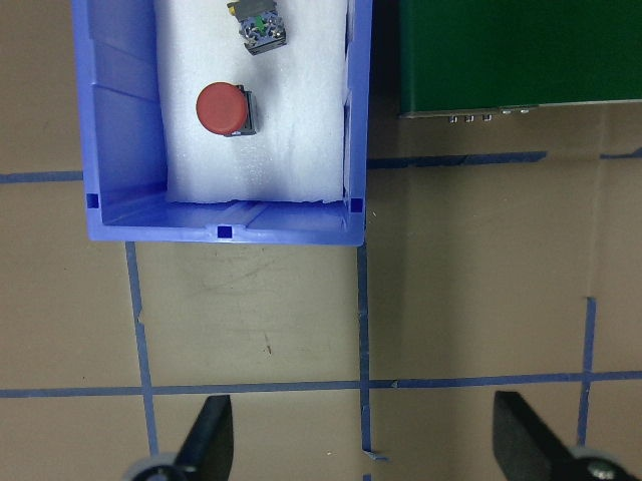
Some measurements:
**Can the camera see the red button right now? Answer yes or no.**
Yes.

